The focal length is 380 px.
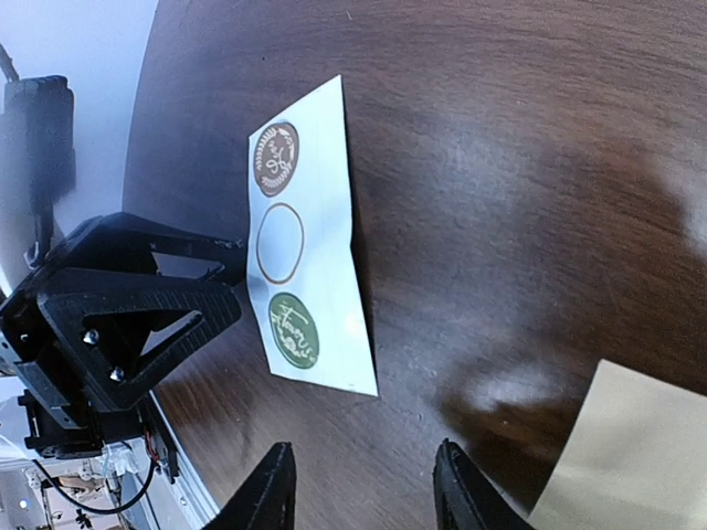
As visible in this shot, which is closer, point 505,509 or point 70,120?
point 505,509

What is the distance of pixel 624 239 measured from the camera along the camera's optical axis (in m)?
0.07

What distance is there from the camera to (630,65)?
60 millimetres

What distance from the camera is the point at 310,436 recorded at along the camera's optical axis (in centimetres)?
14.9

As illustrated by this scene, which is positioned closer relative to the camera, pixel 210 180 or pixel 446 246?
pixel 446 246

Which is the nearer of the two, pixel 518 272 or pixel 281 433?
pixel 518 272

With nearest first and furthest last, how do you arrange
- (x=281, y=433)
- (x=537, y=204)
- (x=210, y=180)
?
(x=537, y=204)
(x=281, y=433)
(x=210, y=180)

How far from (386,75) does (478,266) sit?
67mm

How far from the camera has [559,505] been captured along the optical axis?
74mm

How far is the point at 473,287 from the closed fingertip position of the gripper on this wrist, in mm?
56

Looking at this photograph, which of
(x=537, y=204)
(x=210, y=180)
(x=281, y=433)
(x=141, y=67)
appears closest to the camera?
(x=537, y=204)

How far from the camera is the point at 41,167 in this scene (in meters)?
0.11

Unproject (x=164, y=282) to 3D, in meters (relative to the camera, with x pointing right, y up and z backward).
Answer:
(-0.073, -0.007, -0.128)

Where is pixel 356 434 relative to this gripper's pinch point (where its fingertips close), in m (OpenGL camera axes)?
(-0.003, -0.009, -0.036)

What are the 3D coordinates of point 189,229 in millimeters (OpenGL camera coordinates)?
(-113, 22, -233)

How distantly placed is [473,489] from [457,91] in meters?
0.10

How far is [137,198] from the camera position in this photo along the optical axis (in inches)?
13.90

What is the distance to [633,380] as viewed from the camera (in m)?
0.06

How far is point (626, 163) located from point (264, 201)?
137 millimetres

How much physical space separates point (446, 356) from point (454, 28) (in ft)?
0.31

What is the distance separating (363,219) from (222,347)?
0.433 ft

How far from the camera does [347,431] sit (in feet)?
0.43

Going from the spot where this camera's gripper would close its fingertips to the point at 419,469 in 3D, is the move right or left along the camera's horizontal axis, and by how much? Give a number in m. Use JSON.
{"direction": "right", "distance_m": 0.018}

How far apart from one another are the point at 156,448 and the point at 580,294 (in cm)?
44.6

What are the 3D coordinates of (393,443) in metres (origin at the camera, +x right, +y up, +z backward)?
(0.012, -0.061, -0.116)

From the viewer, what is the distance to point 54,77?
0.338 feet

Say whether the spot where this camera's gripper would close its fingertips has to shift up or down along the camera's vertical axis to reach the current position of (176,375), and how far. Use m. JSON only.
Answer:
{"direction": "down", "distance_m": 0.041}
